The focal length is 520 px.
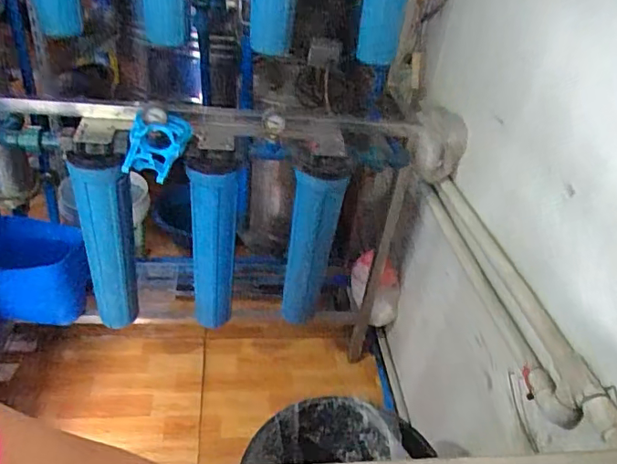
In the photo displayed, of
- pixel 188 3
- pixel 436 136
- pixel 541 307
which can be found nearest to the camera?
pixel 541 307

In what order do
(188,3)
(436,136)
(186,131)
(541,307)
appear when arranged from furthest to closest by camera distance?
1. (188,3)
2. (436,136)
3. (186,131)
4. (541,307)

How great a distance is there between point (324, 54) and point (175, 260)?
0.903 m

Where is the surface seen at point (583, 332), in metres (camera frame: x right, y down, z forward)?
(0.454, 0.167, 0.861)

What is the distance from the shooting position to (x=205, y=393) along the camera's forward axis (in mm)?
1754

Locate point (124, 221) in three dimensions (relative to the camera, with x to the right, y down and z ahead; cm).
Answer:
(-44.2, -2.5, 125.5)

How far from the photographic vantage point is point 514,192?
3.848ft

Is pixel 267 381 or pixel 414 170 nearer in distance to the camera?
pixel 414 170

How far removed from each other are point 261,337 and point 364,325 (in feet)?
1.327

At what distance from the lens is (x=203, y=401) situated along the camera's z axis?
1.740m

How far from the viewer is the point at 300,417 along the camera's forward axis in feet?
3.409

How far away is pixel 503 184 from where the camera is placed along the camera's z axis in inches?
47.89

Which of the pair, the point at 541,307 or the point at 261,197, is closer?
the point at 541,307

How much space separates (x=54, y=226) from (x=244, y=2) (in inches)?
37.89

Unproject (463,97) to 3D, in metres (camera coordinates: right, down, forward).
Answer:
(0.445, -0.388, 1.502)

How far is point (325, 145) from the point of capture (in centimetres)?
125.2

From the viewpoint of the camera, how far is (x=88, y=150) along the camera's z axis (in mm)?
1130

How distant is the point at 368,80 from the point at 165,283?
0.978 metres

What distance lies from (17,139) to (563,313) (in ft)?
3.723

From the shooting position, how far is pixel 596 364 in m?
0.813

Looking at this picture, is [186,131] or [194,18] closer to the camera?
[186,131]

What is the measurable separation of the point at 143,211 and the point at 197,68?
62.6 cm

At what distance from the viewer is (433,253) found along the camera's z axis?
1.580m
